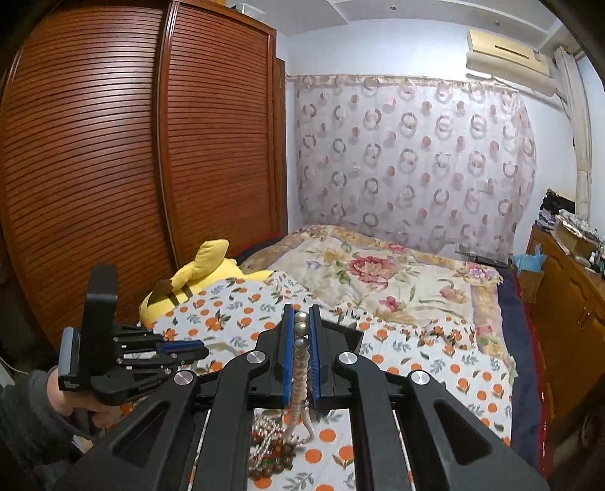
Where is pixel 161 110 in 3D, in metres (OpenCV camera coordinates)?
(-0.536, -0.555, 0.645)

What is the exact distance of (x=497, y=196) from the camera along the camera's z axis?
4.567 feet

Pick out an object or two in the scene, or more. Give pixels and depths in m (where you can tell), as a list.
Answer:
- slatted wardrobe (132,159): 0.650 m
- circle-patterned curtain (412,159): 1.720 m
- bed (386,272): 1.143 m
- air conditioner (507,60)

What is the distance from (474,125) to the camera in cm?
129.1

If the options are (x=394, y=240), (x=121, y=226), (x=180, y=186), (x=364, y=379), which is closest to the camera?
(x=364, y=379)

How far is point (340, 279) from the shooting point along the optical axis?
1084mm

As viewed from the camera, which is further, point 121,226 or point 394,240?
point 394,240

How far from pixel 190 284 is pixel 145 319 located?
7.67 inches

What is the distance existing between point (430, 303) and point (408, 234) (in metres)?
1.25

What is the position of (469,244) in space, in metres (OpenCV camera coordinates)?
(1.510, -0.089, 1.690)

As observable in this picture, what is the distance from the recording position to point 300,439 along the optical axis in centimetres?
22.9

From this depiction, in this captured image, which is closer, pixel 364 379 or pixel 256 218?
pixel 364 379

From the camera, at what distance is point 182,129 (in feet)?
2.50

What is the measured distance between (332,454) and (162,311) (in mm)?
590

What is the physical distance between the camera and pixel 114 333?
0.19 metres

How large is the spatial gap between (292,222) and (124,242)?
77.21 inches

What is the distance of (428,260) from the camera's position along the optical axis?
1225mm

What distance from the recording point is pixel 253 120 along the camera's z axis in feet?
3.62
